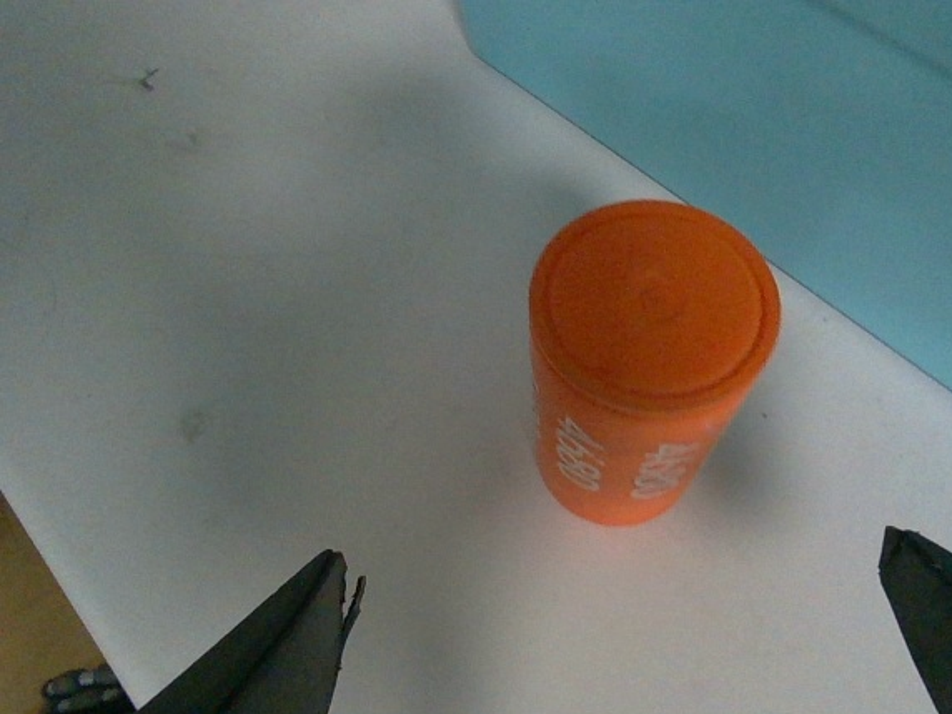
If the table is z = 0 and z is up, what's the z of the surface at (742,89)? 5.7 cm
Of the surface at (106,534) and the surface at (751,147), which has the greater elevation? the surface at (751,147)
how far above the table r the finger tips 8.3 cm
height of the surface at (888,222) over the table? 4.5 cm
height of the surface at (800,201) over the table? 3.3 cm
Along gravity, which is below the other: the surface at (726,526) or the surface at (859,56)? the surface at (726,526)
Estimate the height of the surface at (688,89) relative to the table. 4.7 cm
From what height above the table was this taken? 18.4 cm
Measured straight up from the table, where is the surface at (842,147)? 5.8 cm
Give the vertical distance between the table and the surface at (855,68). 7.9 cm
